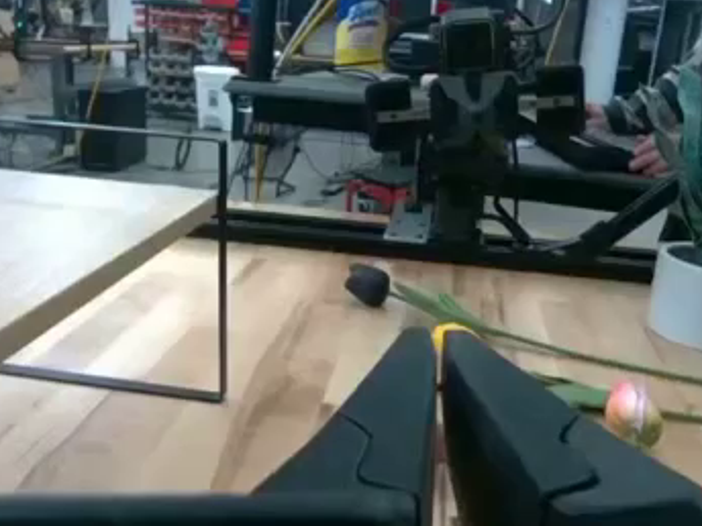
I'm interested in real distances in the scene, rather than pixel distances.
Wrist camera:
Measured point to point, the point at (149, 239) and the point at (678, 9) are 4.37 m apart.
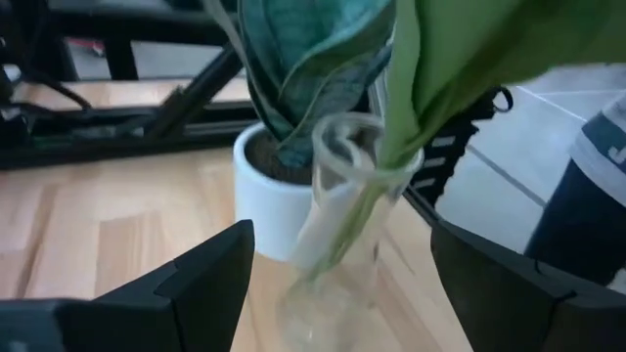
Measured point to point, the point at (225, 273) and the point at (371, 328) are 0.16 m apart.
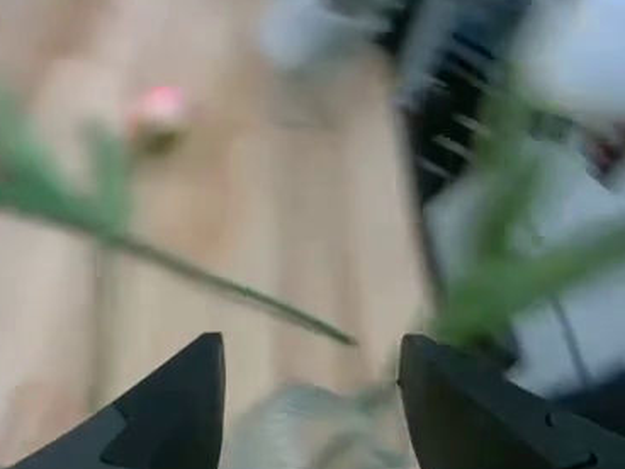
Measured point to point, the point at (275, 345) and the point at (415, 362) are 0.25 m apart.
